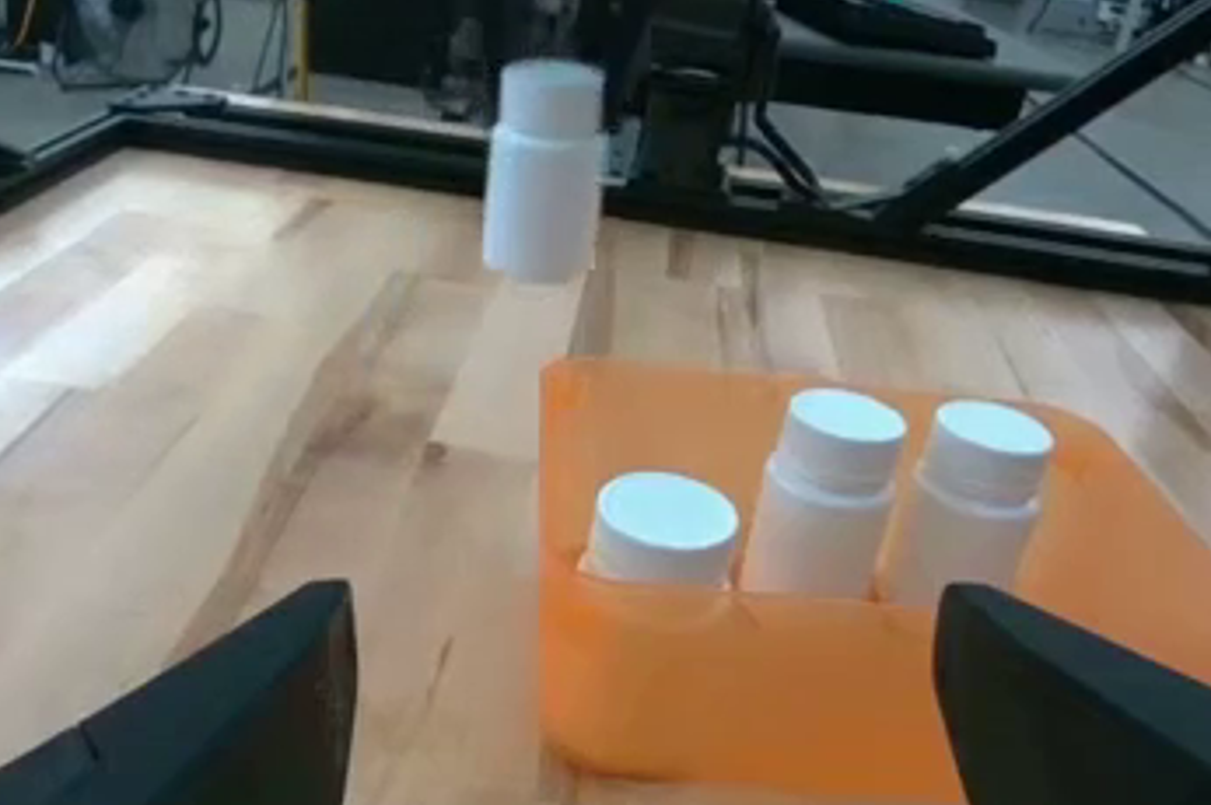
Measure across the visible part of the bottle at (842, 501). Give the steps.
Real size: about 3.8 cm
Edge pixels: (766, 482), (891, 513)
Apparent size = sqrt((891 - 766)^2 + (513 - 482)^2) = 129 px
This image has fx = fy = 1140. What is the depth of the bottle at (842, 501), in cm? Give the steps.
Distance = focal length * real size / apparent size = 1140 * 3.8 / 129 = 33.6 cm
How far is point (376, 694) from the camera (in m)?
0.311
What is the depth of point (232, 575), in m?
0.349
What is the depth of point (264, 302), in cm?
52.7
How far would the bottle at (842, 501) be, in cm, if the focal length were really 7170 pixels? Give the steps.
Distance = focal length * real size / apparent size = 7170 * 3.8 / 129 = 211.2 cm
